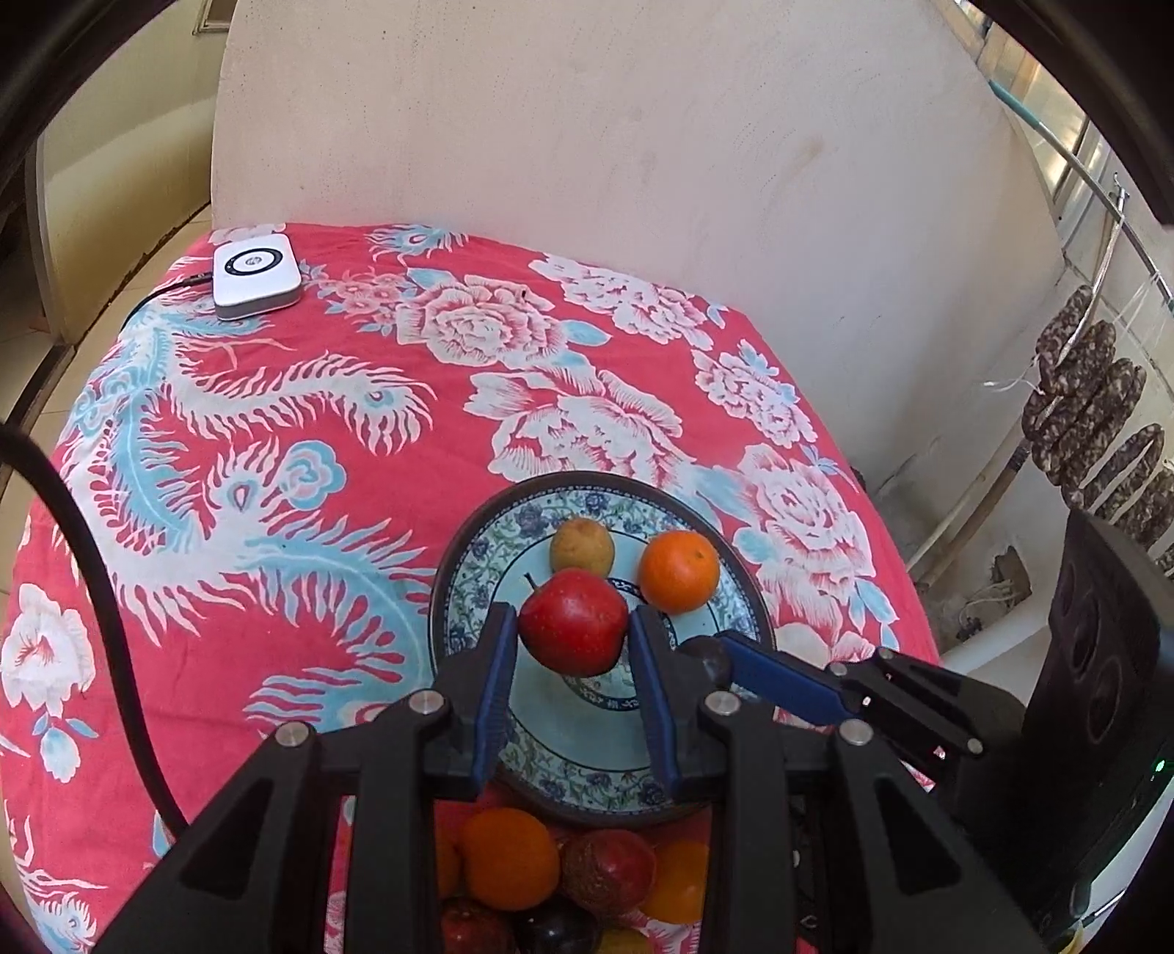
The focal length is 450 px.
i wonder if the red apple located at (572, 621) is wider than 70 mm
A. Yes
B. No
B.
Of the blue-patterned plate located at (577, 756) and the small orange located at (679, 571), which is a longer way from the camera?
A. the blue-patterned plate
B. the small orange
B.
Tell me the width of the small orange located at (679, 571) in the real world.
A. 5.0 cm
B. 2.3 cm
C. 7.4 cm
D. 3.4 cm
D.
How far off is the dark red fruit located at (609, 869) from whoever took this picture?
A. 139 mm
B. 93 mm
B.
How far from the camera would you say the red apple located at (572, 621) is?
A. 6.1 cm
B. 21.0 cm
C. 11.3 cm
C.
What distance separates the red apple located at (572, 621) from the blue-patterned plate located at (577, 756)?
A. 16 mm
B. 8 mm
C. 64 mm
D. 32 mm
C.
